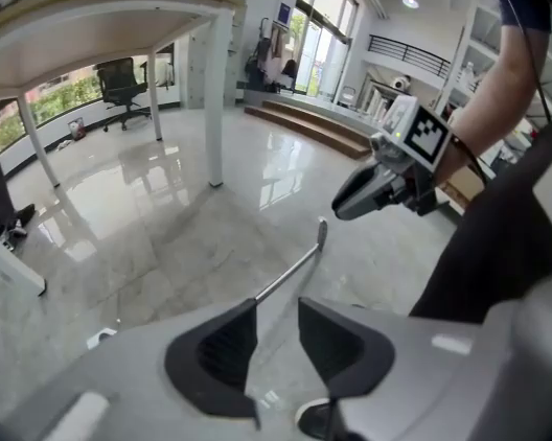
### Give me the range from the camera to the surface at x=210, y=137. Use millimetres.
548 mm

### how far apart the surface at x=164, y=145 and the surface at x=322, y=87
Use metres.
5.695 m

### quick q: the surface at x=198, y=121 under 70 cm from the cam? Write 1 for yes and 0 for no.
0

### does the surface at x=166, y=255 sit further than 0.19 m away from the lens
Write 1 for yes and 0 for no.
1

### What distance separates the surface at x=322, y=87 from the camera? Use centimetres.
430.6 cm

